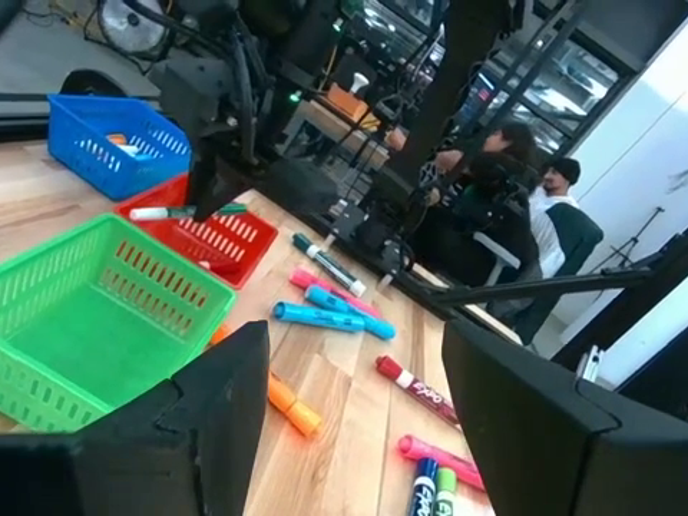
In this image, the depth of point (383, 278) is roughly 0.726 m.
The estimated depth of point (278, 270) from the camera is 0.547 m.
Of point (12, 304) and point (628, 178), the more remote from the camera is point (628, 178).
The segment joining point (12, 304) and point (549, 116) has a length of 4.260 m.
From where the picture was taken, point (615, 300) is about 0.680 m away.
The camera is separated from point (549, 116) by 3.893 m.
